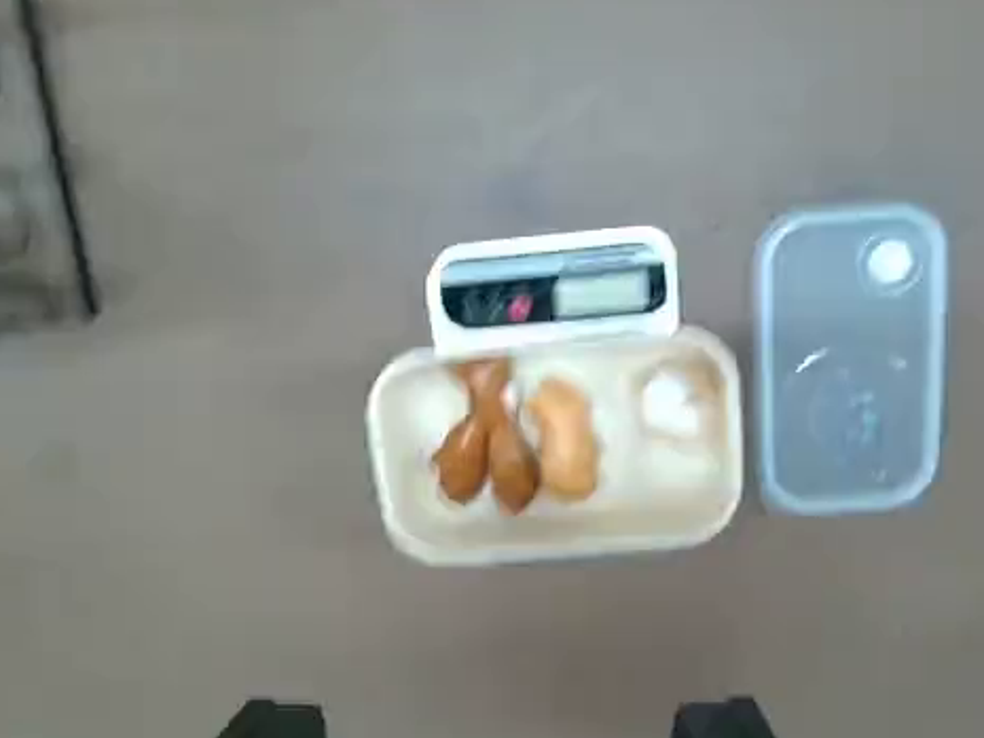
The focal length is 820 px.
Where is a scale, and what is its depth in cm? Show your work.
Location: (553, 294)
Opposite edges: (426, 303), (676, 274)
Size in the image = sqrt((676 - 426)**2 + (303 - 274)**2) = 252 px
True size ~ 15.2 cm
Depth = focal length * true size / size in the image = 820 * 15.2 / 252 = 49.5 cm
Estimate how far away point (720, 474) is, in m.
0.46
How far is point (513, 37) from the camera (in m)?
0.47
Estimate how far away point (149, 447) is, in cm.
54.8
